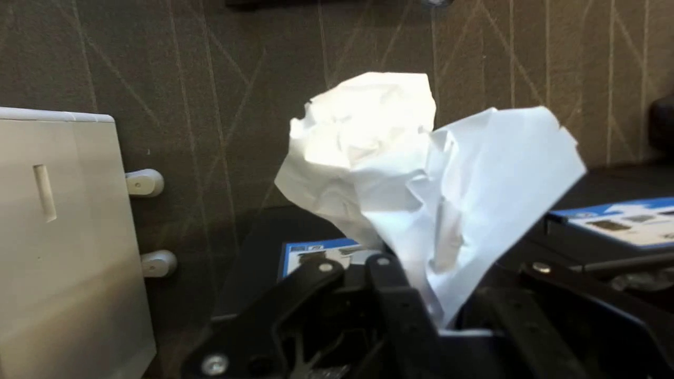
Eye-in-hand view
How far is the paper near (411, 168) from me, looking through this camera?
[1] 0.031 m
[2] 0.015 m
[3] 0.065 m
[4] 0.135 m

[4]

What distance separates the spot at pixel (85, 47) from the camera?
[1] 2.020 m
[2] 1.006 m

[2]

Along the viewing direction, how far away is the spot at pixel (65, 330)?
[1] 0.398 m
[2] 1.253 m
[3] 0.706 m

[3]

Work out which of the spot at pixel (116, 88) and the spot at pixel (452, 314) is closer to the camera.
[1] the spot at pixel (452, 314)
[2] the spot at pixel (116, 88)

[1]

